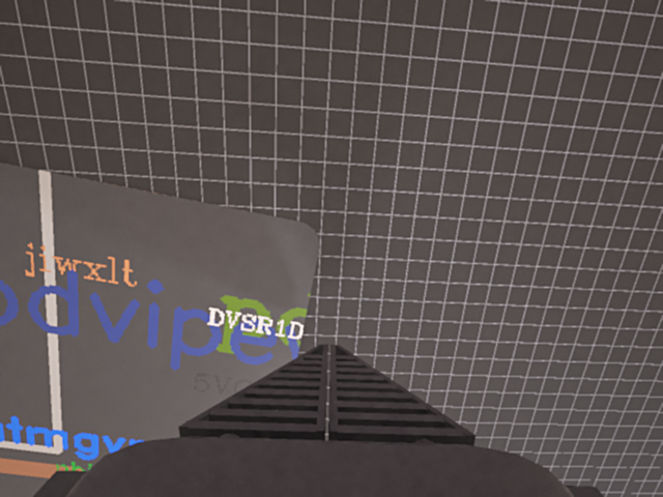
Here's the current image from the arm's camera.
In a straight line, how far is pixel 258,201 from the fingertips?
1: 3.5 cm
2: 6.1 cm

2

What lateral and vertical jog brings the TCP onto the line toward pixel 140,166?
1: right by 6.4 cm / up by 6.5 cm
2: left by 6.4 cm / down by 6.5 cm
3: right by 6.4 cm / down by 6.5 cm
4: left by 6.4 cm / up by 6.5 cm

4

Need depth of pixel 414,360 from the camera.
1: 6.7 cm
2: 23.1 cm
3: 43.1 cm
4: 12.4 cm

4

how much further does the gripper need to advance to be level with pixel 140,166

1.3 cm

